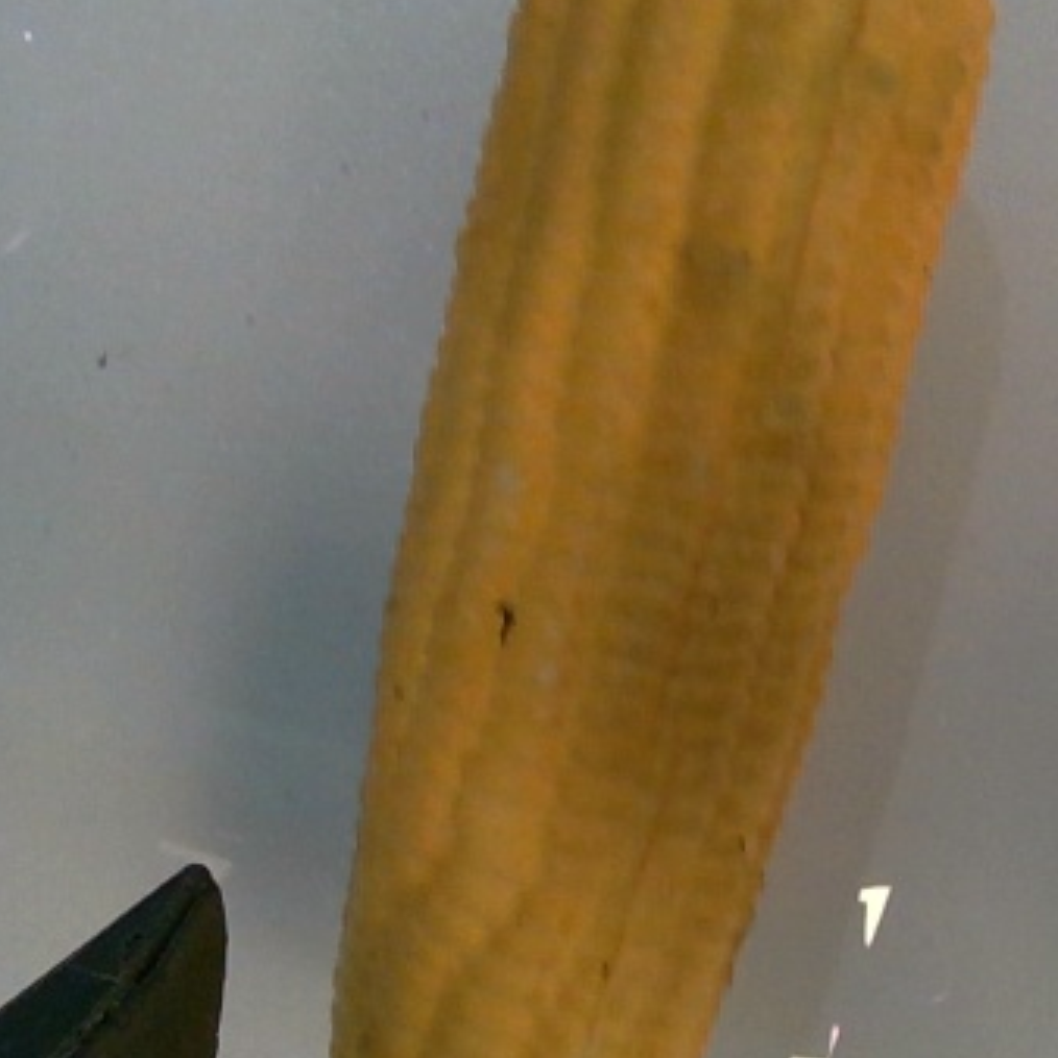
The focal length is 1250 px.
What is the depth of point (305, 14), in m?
0.170
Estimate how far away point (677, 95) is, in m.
0.111
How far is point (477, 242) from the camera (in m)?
0.123
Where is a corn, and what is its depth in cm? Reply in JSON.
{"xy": [740, 92], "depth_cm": 11.0}
